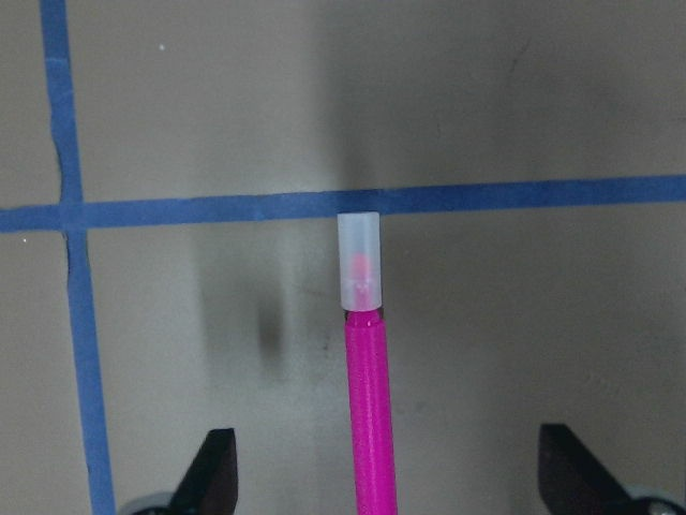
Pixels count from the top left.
What's the camera's distance to pixel column 222, row 189? 18.8 cm
In the actual world, pixel column 398, row 394 is how far from pixel column 222, row 189? 10.5 cm
What is the depth value of pixel column 504, row 190? 18.7 cm
